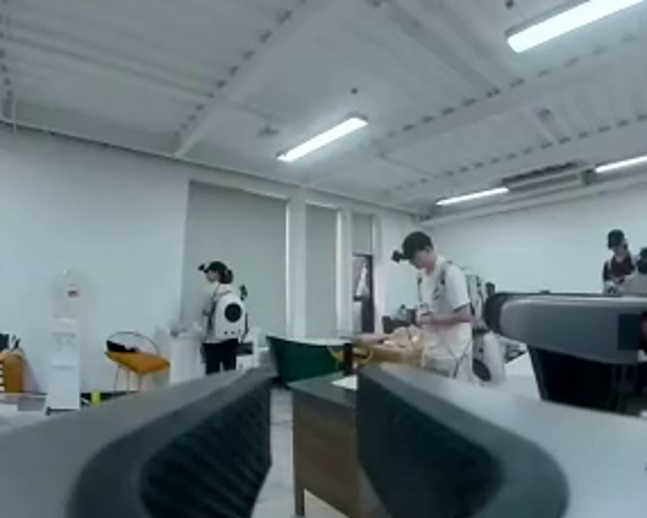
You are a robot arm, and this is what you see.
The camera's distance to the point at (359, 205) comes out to 517 cm.
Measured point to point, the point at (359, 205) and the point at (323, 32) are 339 cm apart.
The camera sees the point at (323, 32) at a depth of 189 cm.
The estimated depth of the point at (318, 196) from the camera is 485 cm.
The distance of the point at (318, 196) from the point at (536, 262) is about 354 cm.
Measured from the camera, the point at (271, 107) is 285 cm away.
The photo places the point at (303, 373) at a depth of 370 cm.
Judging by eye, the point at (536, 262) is 493 cm from the camera.
